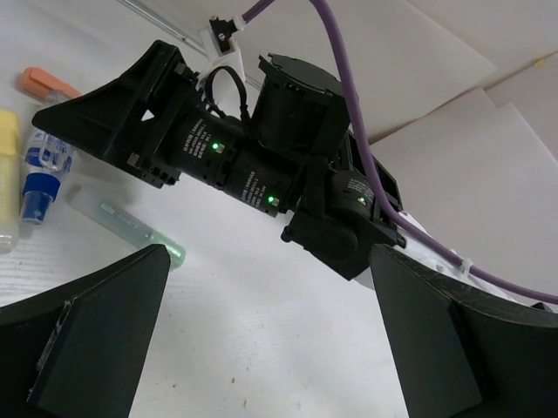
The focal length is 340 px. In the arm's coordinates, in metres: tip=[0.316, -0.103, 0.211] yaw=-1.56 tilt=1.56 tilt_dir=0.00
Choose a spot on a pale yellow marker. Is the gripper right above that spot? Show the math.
Pale yellow marker: pixel (7, 178)
Where the gripper would land: (76, 347)
Offset right in the image ~ -0.095 m
Offset up in the image ~ 0.101 m
Image right, in the arm's axes = (cos(yaw), sin(yaw)) = (cos(-1.56), sin(-1.56)) = (0.011, -1.000)
Image up, in the arm's axes = (-sin(yaw), cos(yaw)) = (1.000, 0.011)
Move = offset right * image right + offset up * image up = -0.095 * (0.011, -1.000) + 0.101 * (1.000, 0.011) = (0.100, 0.096) m
Target = tip + move = (0.316, -0.103) + (0.100, 0.096) = (0.416, -0.007) m
Length of the move = sqrt(0.100**2 + 0.096**2) = 0.139 m
Lined up (within 0.02 m)? 0.139 >= 0.02, so no
